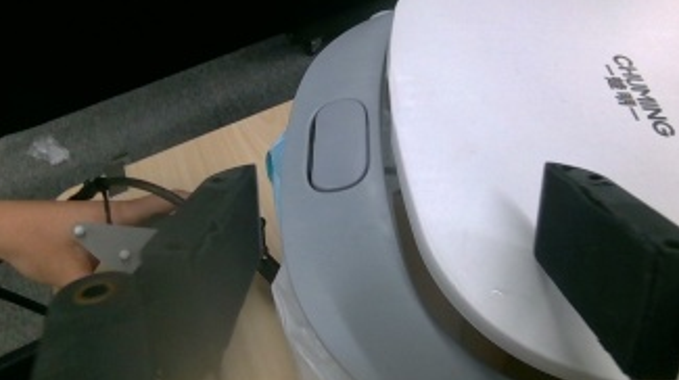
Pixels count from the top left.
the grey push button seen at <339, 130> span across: 20 mm
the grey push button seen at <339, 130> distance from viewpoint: 161 mm
